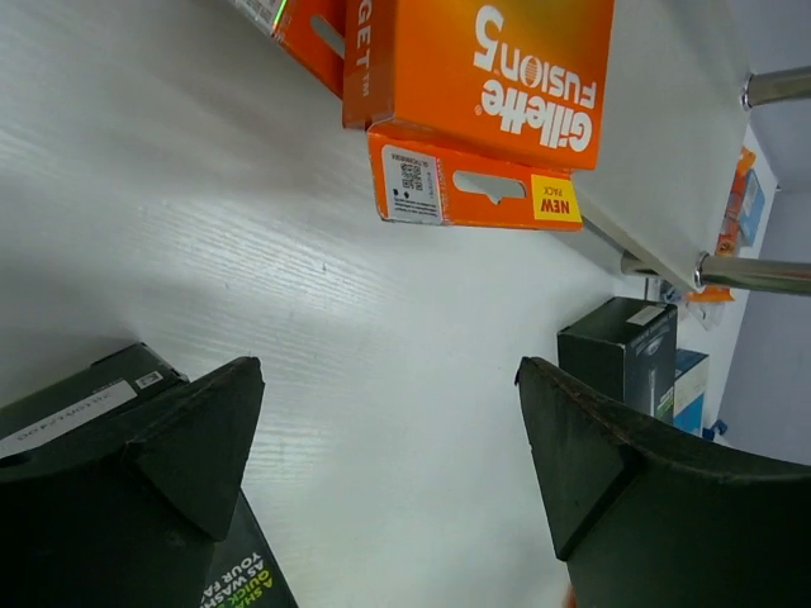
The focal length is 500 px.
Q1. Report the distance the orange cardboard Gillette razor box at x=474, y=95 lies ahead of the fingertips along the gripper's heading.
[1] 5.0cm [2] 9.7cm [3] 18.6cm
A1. 1

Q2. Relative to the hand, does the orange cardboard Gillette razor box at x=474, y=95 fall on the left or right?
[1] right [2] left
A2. 1

